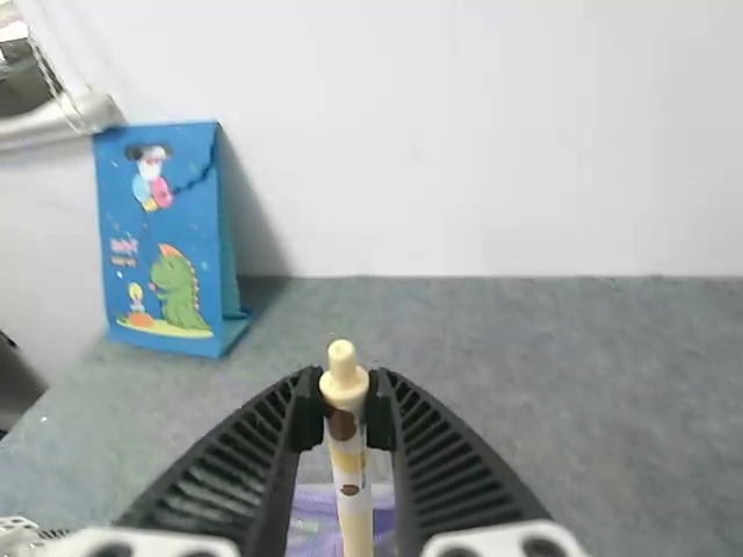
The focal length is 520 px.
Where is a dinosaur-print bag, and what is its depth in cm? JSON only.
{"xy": [168, 239], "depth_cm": 62.9}
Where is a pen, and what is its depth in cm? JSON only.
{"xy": [343, 447], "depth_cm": 12.9}
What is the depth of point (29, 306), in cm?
110.5
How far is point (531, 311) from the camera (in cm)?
52.6
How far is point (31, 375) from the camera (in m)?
1.375
